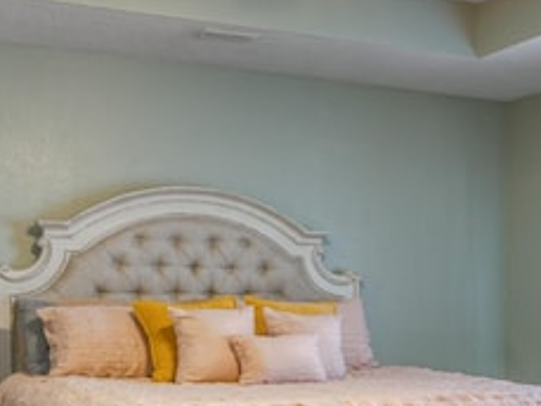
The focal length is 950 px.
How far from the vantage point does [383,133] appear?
5.17m

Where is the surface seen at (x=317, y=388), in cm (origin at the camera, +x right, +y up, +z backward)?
(18, -71, -355)

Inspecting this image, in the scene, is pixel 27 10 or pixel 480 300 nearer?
pixel 27 10

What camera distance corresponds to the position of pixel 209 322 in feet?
12.7

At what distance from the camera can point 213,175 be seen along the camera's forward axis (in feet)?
15.6

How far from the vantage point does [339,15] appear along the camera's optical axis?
423 cm

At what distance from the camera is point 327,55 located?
4.53m

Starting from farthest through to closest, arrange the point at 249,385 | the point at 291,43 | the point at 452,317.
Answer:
the point at 452,317 > the point at 291,43 > the point at 249,385

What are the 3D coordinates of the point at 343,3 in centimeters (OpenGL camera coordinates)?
(32, 86, -424)

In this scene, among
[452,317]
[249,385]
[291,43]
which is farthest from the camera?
[452,317]

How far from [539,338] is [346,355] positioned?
53.8 inches

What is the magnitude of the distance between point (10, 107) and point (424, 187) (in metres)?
2.23

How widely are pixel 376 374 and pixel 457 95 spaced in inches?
75.0

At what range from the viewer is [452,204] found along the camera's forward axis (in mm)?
5350

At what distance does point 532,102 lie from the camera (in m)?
5.37

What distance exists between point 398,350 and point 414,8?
1.84m

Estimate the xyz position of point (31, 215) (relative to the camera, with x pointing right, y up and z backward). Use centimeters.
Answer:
(-108, -7, -439)

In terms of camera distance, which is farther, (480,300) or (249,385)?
(480,300)

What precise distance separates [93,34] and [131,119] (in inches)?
20.2

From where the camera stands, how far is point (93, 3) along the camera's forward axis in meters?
3.83

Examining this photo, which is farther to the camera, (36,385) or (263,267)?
(263,267)

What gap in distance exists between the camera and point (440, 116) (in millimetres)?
5359

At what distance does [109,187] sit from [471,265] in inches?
83.6
